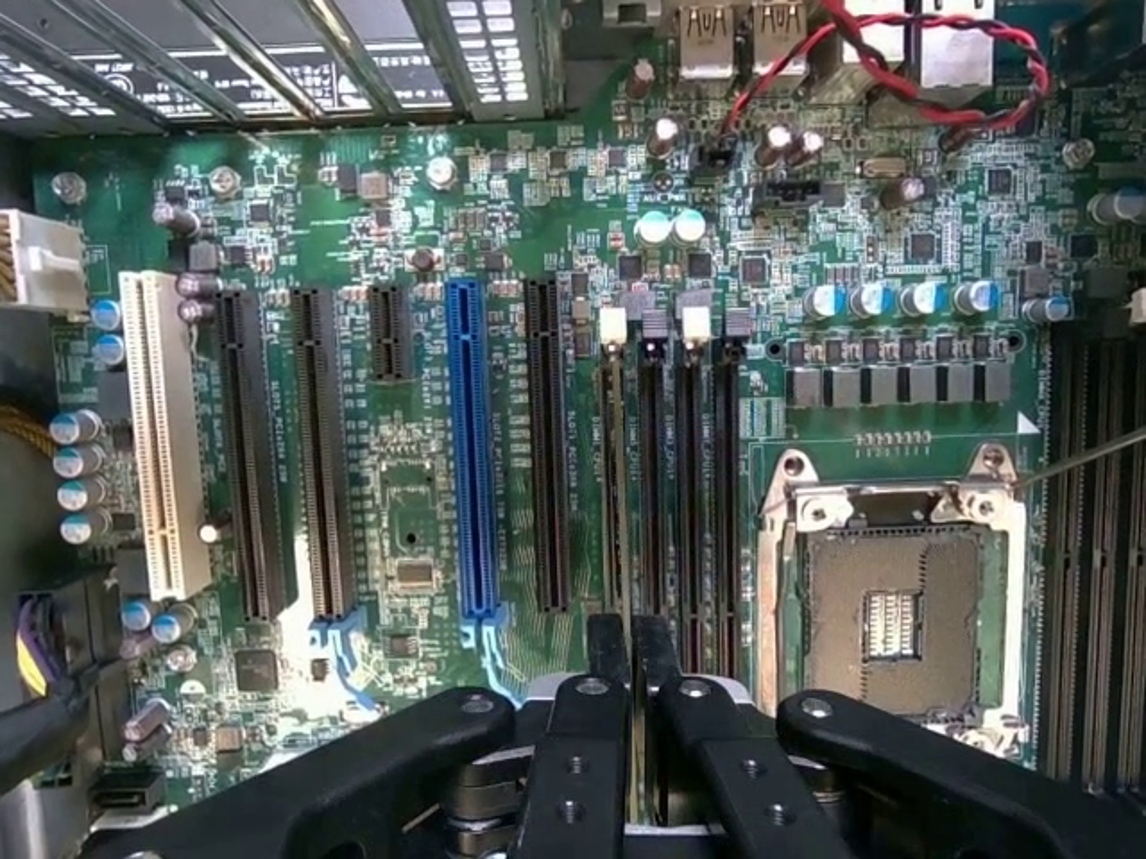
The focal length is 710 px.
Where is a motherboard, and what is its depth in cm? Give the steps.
Pixel: (443, 394)
Endpoints: (77, 440), (1048, 393)
Size in pixels = sqrt((1048 - 77)^2 + (440 - 393)^2) = 972 px
Real size: about 27.0 cm
Depth = focal length * real size / size in pixels = 710 * 27.0 / 972 = 19.7 cm
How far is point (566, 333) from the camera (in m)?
0.19
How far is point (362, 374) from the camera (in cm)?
19.5
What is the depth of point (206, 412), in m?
0.20
